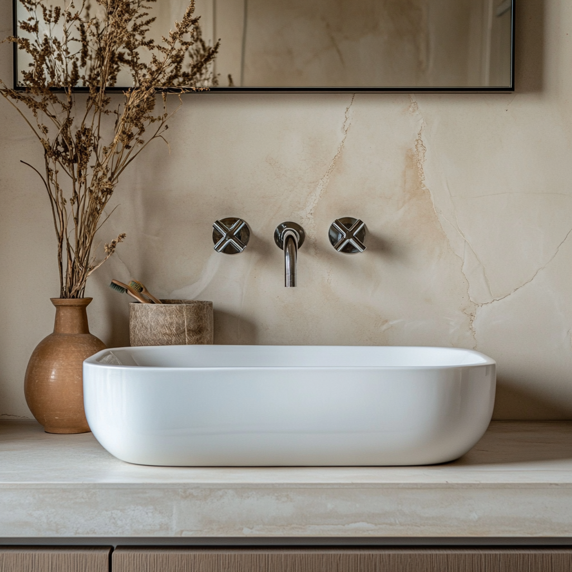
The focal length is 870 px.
Between the white vessel sink located at column 286, row 405 and the terracotta vase located at column 62, row 368, the one closer to the camera is the white vessel sink.
The estimated depth of the chrome wall-mounted faucet located at column 290, row 248 from the camera is 1.40 meters.
In this image, the depth of the stone toothbrush holder located at column 171, row 323 is roughly 1.37 meters.
